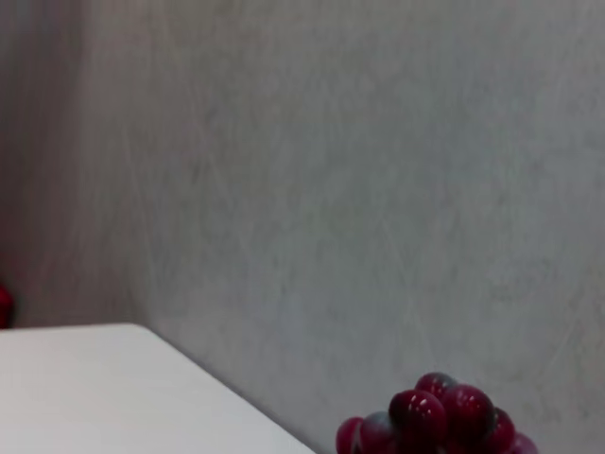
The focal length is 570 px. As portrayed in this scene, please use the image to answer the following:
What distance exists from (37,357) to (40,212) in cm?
54.0

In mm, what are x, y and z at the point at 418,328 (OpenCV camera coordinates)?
(119, 109, 622)

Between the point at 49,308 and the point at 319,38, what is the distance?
2.436ft

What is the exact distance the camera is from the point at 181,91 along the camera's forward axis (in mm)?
906

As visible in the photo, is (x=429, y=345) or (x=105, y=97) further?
(x=105, y=97)

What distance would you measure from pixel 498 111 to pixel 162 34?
0.599m

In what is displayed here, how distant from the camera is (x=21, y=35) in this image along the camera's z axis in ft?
4.124

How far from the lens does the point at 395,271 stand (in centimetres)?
64.4

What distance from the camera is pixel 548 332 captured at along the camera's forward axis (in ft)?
1.769

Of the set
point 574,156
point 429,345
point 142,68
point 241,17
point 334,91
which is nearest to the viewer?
point 574,156

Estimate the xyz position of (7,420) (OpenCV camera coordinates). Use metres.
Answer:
(-0.292, 0.186, 0.558)

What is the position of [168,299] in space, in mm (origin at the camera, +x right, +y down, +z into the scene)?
(-216, 109, 885)

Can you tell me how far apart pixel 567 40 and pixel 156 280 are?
65.8cm

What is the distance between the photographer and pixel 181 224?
882 millimetres

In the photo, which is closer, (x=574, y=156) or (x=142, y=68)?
(x=574, y=156)

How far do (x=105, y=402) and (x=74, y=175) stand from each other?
0.568 meters

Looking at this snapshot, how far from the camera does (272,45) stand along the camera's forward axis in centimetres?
79.0

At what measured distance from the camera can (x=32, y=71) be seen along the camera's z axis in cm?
121.7

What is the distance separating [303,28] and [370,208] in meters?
0.266

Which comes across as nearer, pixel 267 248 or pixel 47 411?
pixel 47 411

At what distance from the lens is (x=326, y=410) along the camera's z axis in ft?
2.252

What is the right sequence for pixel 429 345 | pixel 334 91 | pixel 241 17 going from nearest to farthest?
pixel 429 345, pixel 334 91, pixel 241 17

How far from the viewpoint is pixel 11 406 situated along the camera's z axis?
58.4cm
